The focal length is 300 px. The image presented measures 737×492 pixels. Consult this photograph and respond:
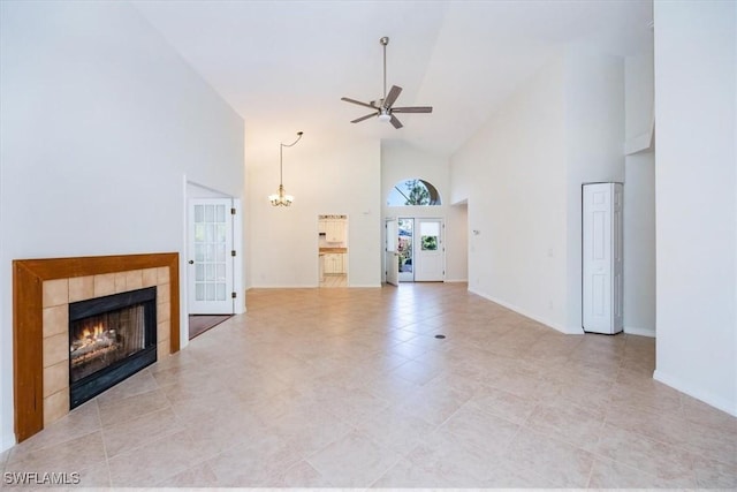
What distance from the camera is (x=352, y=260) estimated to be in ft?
27.9

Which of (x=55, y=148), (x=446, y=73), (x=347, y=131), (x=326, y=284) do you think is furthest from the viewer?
(x=326, y=284)

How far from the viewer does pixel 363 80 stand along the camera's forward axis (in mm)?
4688

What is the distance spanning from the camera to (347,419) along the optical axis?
217cm

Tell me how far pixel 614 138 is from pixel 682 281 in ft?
8.19

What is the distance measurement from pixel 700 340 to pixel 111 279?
5.04m

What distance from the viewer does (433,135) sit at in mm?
7840

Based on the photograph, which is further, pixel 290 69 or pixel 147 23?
pixel 290 69

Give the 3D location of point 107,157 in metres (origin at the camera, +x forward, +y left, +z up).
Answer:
(2.62, 2.26, 0.77)

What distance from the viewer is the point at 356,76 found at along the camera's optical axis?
4.56 m

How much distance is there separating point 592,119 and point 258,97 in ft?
16.1

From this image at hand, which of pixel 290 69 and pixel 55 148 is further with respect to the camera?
pixel 290 69

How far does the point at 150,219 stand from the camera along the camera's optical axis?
10.4 ft

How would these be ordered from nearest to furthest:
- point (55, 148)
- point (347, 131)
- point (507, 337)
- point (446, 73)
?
point (55, 148)
point (507, 337)
point (446, 73)
point (347, 131)

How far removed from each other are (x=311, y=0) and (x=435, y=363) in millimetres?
3895

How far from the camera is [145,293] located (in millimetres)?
3123

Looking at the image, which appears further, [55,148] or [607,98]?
[607,98]

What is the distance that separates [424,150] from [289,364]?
787 cm

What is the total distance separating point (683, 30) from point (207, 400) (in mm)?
4995

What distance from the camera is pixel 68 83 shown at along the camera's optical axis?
2.28 metres

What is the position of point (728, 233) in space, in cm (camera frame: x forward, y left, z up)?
(230, -273, 10)

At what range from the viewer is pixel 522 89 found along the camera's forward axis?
203 inches

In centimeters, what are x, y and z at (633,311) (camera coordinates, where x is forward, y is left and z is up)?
(419, -367, -91)
